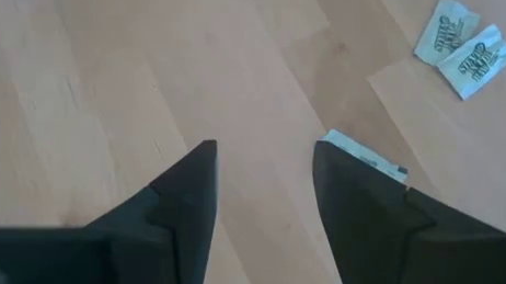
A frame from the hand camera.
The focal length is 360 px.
> Which side of the image should the green-and-white Truvia packet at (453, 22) move toward to become horizontally centred?
(A) left
(B) right
(A) left
> Looking at the gripper camera image, is the green-and-white Truvia packet wider than 7 centimeters?
(A) No
(B) Yes
(A) No
